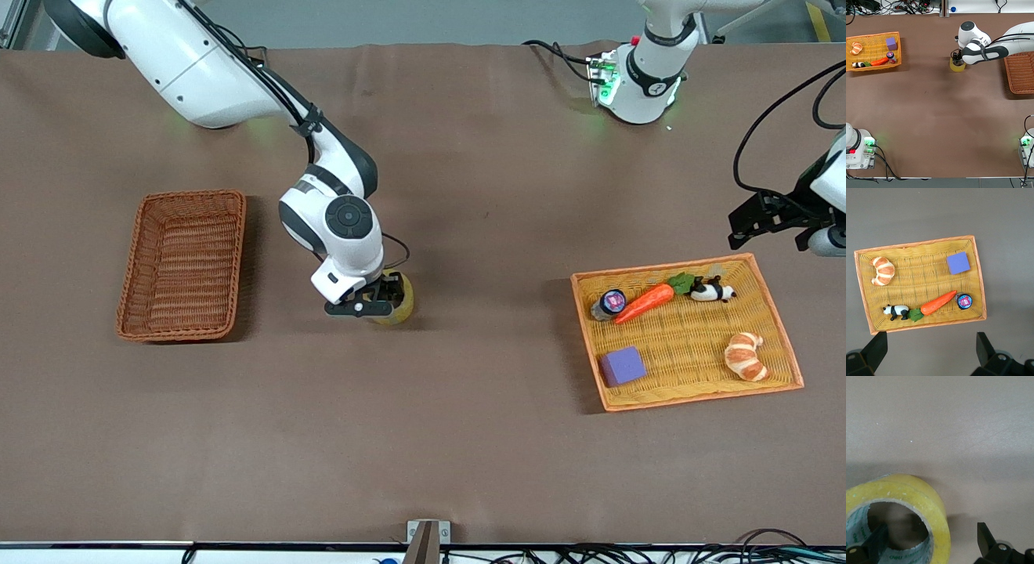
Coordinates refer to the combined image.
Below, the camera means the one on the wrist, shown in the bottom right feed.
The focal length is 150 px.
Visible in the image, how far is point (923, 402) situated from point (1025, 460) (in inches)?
5.11

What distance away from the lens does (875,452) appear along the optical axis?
0.538ft

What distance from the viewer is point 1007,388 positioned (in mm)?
160

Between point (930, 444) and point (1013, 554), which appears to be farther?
point (930, 444)

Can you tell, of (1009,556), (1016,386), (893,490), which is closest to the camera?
(1009,556)

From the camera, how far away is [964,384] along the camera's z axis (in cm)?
15.9

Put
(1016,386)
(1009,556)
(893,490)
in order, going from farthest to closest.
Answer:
(1016,386), (893,490), (1009,556)

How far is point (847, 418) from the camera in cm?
16.0

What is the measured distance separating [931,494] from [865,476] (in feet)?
0.256

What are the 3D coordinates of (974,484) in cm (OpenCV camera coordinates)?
(3.9, 1.7, 17.0)

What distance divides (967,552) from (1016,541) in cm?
6.0

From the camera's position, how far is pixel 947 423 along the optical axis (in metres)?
0.163

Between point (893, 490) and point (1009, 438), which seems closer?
point (893, 490)

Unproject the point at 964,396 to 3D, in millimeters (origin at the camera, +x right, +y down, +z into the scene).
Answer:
(26, -78, 160)

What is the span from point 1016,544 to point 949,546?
3.92 inches

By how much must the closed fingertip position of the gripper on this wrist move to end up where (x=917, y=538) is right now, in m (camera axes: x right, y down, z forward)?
(-0.018, 0.018, 0.011)

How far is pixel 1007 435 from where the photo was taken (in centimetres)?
16.5

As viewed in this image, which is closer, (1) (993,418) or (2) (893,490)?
(2) (893,490)

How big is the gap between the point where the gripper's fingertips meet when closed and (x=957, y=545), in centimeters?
4.2

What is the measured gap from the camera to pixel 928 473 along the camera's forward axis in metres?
0.168

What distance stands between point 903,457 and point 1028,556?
138 mm

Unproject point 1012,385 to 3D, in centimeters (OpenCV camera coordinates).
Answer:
(7.8, -9.1, 16.0)

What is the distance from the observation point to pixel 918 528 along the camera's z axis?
17.3cm

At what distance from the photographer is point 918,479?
163mm

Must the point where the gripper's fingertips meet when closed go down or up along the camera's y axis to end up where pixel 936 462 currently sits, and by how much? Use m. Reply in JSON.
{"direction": "up", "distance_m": 0.069}

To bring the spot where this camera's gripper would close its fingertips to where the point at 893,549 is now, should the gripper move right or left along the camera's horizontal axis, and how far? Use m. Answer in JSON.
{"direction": "left", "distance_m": 0.046}

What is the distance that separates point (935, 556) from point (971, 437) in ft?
0.399
